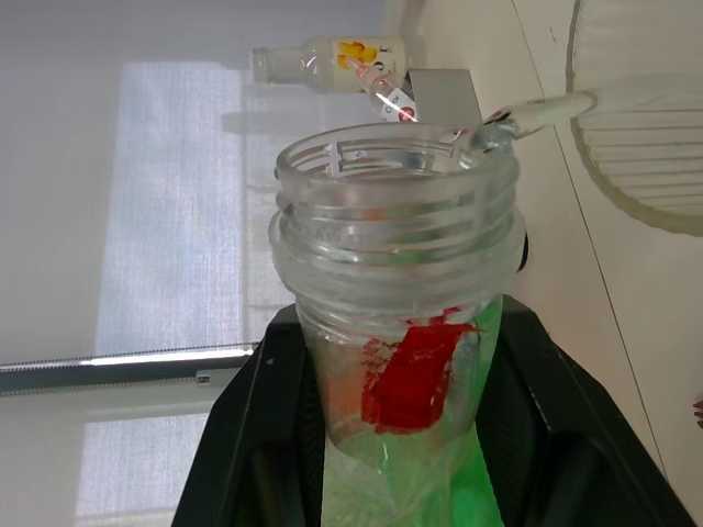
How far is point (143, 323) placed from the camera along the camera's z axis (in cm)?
68.9

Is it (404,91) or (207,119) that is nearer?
(404,91)

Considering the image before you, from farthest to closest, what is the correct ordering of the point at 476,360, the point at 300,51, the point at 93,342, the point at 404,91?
the point at 93,342 > the point at 300,51 > the point at 404,91 > the point at 476,360

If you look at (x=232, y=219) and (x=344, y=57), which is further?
(x=232, y=219)

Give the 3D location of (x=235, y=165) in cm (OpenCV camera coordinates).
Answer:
(-20.3, -16.5, 75.7)

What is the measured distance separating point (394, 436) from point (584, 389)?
29 mm

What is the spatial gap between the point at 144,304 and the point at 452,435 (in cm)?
71.5

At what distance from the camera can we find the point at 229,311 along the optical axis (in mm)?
712

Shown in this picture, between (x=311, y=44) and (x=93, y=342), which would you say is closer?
(x=311, y=44)

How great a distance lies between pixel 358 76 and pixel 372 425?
47.8 cm

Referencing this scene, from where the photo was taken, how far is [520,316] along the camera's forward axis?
72 millimetres

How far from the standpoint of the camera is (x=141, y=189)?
72.8 cm

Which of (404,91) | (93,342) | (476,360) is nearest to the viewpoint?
(476,360)

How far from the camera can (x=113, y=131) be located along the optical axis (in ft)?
2.44

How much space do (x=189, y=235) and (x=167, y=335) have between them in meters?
0.17

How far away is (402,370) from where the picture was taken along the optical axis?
0.06 m

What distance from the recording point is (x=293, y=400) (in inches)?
2.45

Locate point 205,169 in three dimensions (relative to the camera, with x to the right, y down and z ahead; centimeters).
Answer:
(-25.2, -15.6, 75.0)

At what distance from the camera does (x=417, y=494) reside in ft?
0.25

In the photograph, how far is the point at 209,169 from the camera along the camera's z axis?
751 mm

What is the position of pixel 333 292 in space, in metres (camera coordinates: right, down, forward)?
(-0.003, 0.004, 0.060)

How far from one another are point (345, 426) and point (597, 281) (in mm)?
223
